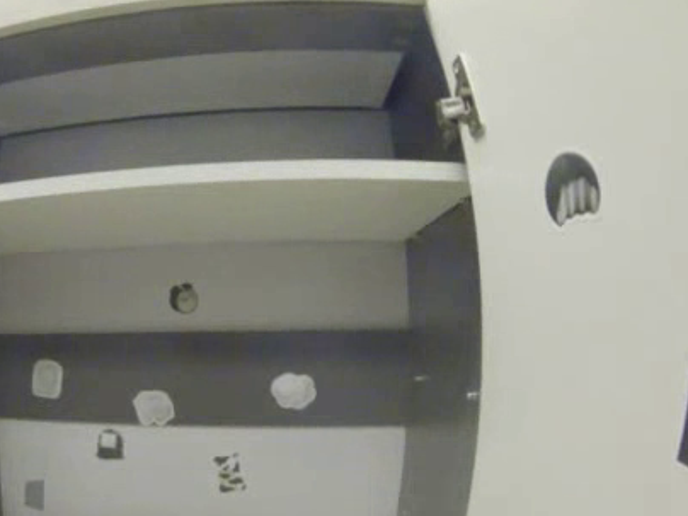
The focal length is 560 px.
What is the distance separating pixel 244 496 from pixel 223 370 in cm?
15.1

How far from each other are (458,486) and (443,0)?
1.220ft

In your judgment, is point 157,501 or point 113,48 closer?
point 113,48

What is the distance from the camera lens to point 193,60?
39.0cm

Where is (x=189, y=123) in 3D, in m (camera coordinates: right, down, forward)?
(-0.143, -0.156, 0.521)

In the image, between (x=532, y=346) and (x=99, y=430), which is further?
(x=99, y=430)

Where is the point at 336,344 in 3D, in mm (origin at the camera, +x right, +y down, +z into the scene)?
(-7, 96, 538)

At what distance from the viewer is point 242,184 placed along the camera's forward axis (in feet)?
1.063

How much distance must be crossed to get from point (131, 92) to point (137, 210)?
0.152 metres

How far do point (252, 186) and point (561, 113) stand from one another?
0.618 ft

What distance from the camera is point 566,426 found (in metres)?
0.240

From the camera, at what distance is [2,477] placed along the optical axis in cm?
45.7

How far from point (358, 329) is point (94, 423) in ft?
0.959

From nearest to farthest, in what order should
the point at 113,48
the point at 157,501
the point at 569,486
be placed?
the point at 569,486
the point at 113,48
the point at 157,501

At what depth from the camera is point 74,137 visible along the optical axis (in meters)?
0.504

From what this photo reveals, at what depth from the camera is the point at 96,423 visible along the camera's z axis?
1.599 feet

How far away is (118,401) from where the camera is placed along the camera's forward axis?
0.495 metres

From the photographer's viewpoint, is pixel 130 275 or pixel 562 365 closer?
pixel 562 365

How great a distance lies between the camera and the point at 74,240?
0.457 meters

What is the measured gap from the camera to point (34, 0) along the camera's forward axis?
28.4 centimetres

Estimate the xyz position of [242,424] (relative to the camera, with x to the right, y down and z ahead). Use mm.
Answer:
(-96, 187, 512)

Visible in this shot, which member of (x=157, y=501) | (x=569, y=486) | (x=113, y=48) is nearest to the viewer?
(x=569, y=486)

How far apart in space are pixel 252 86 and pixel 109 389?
36.4 centimetres
